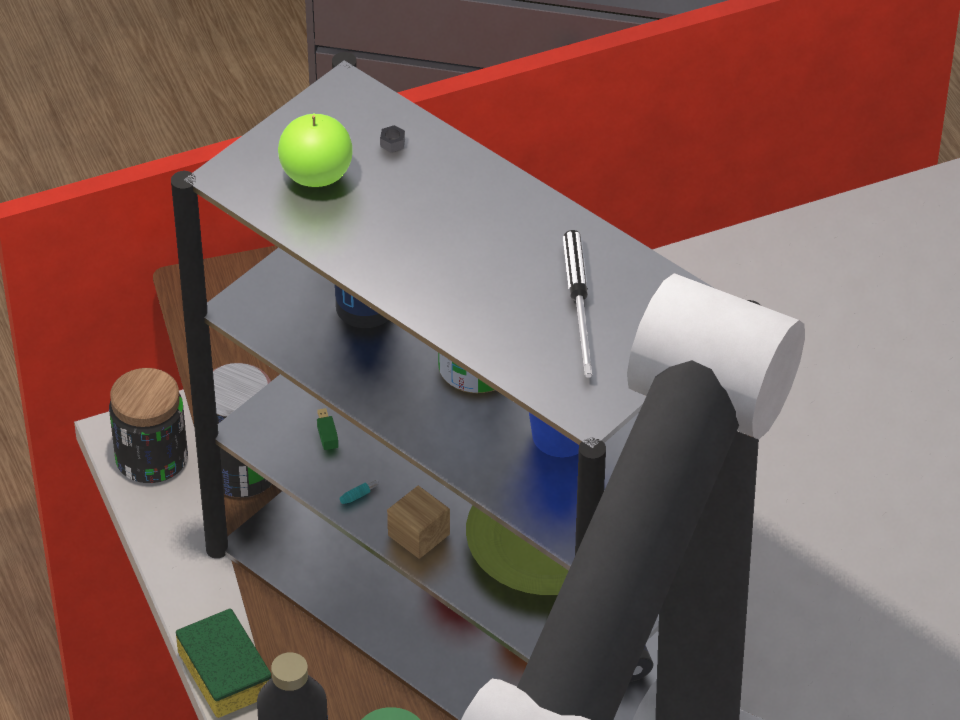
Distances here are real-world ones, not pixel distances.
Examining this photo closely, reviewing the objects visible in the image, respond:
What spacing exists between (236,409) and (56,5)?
2.025 metres

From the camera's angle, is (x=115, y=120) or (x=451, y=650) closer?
(x=451, y=650)

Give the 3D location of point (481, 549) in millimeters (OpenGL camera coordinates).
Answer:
(1, -161, -2797)

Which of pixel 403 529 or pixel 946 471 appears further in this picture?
pixel 946 471

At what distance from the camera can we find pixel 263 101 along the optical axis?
468.7 centimetres

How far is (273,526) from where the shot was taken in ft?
9.956

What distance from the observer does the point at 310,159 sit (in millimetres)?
2627

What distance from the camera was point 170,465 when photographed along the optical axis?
10.052ft

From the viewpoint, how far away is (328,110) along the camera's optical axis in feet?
8.948

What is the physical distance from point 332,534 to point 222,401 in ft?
0.536

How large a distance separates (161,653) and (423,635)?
85.1 cm

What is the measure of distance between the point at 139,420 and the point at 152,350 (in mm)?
371

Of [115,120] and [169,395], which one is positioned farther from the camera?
[115,120]

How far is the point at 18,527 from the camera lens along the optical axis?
4.157 meters

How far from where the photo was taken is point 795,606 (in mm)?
2982

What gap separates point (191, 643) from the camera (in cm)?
291.2

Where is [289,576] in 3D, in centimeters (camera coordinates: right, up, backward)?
(-17.3, -19.7, -299.5)
